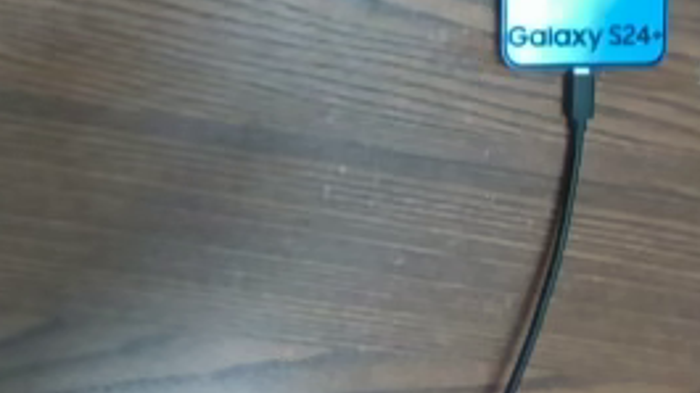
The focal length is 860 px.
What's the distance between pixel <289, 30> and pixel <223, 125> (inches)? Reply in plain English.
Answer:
Taking depth into account, pixel <289, 30> and pixel <223, 125> are 1.9 in apart.
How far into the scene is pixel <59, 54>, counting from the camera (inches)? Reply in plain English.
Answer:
The camera depth at pixel <59, 54> is 13.4 in.
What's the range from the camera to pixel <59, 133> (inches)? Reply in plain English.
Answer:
Relative to the camera, pixel <59, 133> sits at a depth of 13.7 in.
